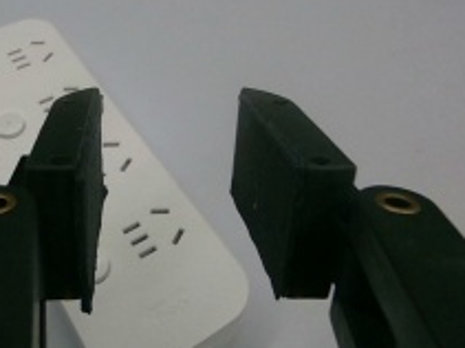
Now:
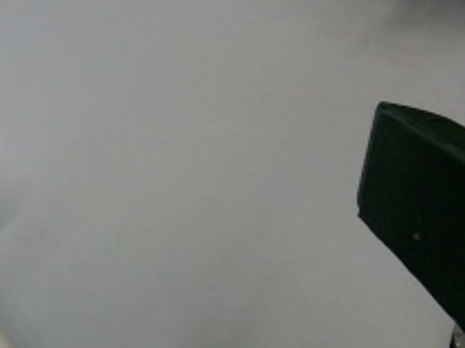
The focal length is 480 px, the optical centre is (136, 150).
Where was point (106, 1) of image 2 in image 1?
[329, 48]
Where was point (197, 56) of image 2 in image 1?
[438, 142]
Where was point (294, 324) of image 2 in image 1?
out of view
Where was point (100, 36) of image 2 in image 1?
[328, 102]
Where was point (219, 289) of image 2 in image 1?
out of view
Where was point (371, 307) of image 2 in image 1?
out of view
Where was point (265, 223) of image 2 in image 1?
out of view
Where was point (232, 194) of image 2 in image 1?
out of view
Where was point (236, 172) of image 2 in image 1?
out of view
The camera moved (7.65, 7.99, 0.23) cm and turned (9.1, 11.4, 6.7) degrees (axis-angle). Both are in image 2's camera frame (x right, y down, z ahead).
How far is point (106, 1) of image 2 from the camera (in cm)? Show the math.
Match in image 1: (329, 48)
Lens distortion: small
With the camera's turn undone = (329, 48) rotated by (-9.1, -11.4, -6.7) degrees = (214, 114)
Disparity in y = 114 - 1 = 113 px
Pixels from centre = 114 - 150 = -36 px
Depth = (focal length × move down - pixels from centre × move ahead) / disparity = (480 × 7.99 - (-36) × 0.23) / 113 = (3835.2 - (-8.28)) / 113 = 3843.48 / 113 = 34.0 cm
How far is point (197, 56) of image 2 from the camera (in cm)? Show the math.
Match in image 1: (438, 142)
Lens distortion: small
With the camera's turn undone = (438, 142) rotated by (-9.1, -11.4, -6.7) degrees = (321, 189)
Disparity in y = 189 - 56 = 133 px
Pixels from centre = 189 - 150 = 39 px
Depth = (focal length × move down - pixels from centre × move ahead) / disparity = (480 × 7.99 - 39 × 0.23) / 133 = (3835.2 - 8.97) / 133 = 3826.23 / 133 = 28.8 cm
